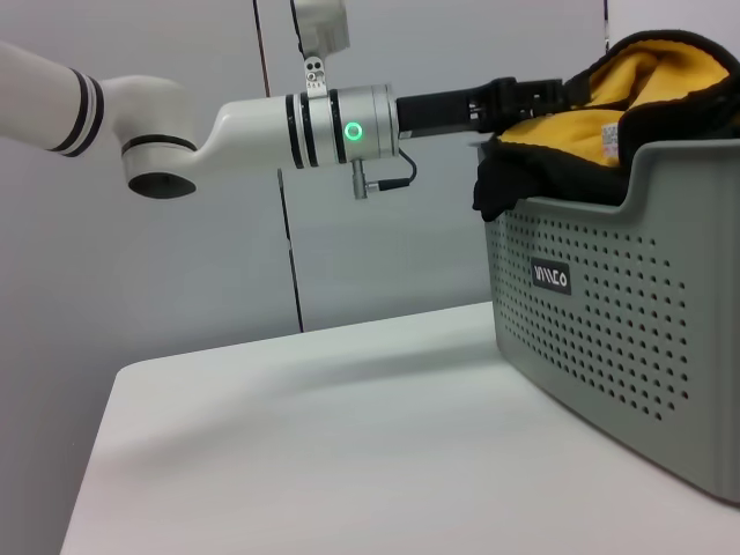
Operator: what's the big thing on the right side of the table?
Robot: It's a plastic basket with clothing or fabric in it.
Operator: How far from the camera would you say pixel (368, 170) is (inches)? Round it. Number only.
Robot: 33
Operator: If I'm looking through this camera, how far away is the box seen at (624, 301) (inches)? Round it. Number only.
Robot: 16
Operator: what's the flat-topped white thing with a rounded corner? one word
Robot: Table
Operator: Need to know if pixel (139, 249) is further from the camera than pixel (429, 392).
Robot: Yes.
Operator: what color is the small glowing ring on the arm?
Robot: The glowing ring is green.
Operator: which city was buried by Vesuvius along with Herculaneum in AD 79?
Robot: Pompeii
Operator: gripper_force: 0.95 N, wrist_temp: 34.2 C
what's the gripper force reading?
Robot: The gripper force reads 0.95 N.
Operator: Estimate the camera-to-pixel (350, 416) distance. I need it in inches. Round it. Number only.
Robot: 22
